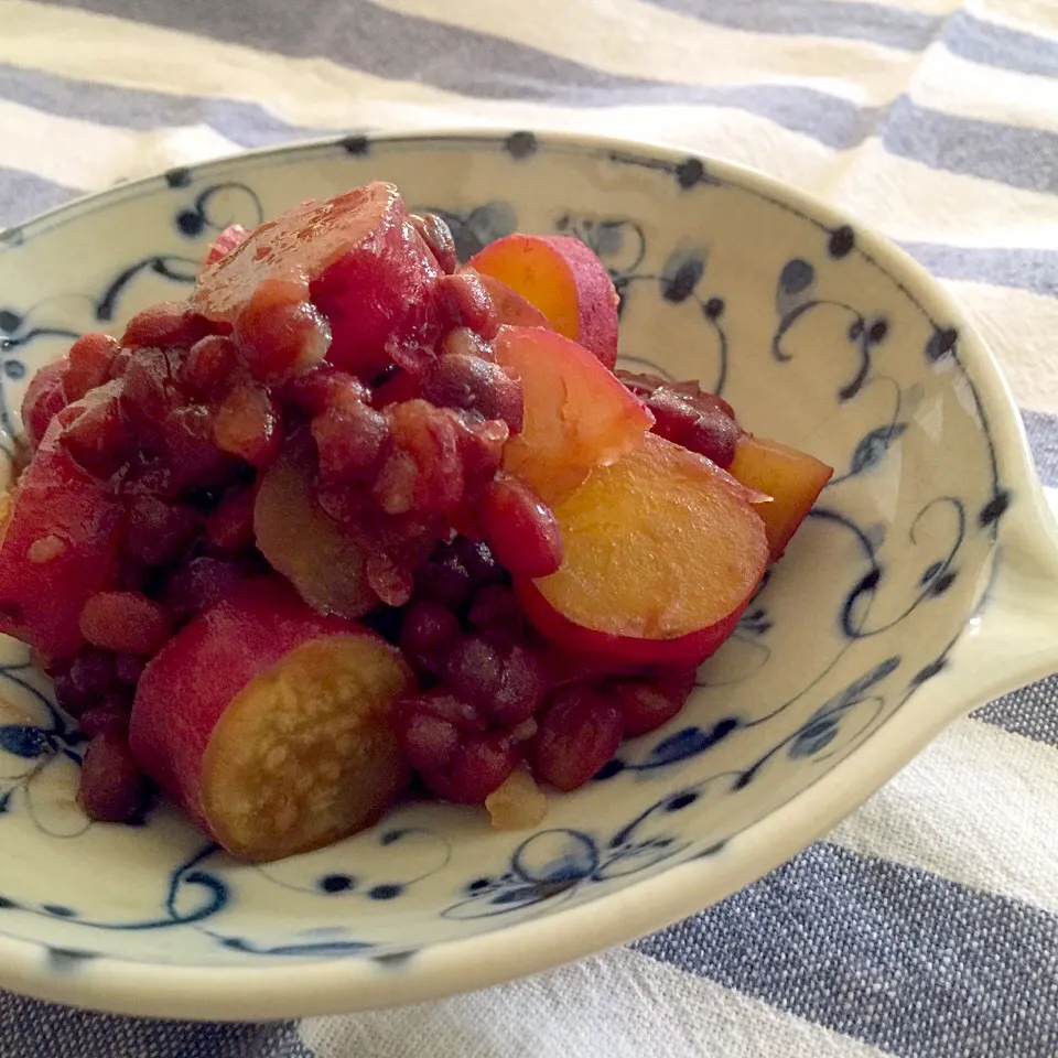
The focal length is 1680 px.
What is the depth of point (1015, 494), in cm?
15.0
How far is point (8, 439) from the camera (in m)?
0.19
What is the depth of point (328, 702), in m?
0.16
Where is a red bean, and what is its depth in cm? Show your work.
Location: (454, 747)
Opposite edges: (398, 704), (501, 784)
Size in pixels = √((501 - 398)² + (784 - 704)²) = 130 px
Real size ≈ 1.2 cm
Distance from the camera = focal length · real size / size in pixels = 1680 · 1.2 / 130 = 15.5 cm
